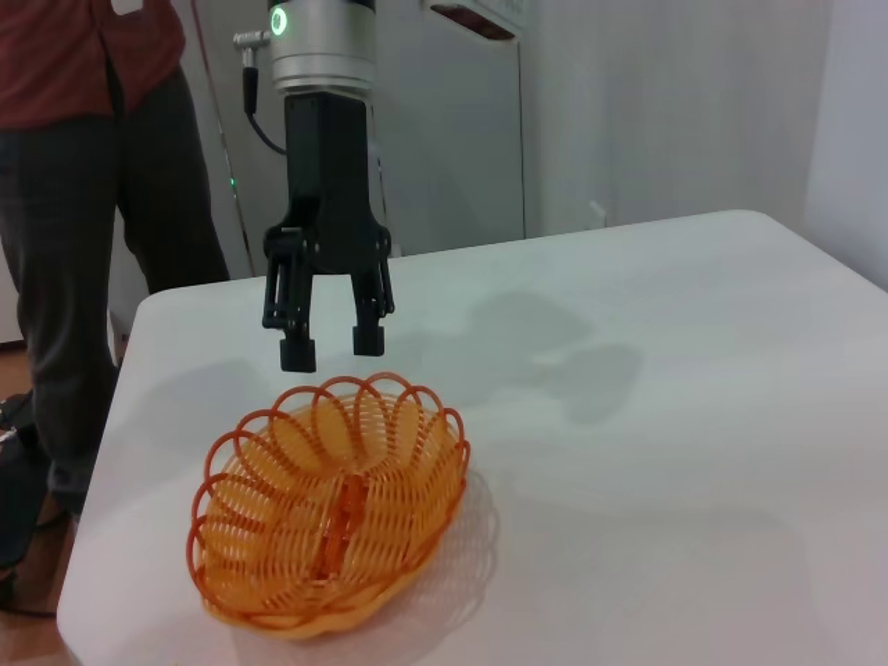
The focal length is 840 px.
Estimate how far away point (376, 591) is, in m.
0.41
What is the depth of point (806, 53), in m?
0.90
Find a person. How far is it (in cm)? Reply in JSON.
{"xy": [83, 208], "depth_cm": 115.6}
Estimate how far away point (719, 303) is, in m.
0.70
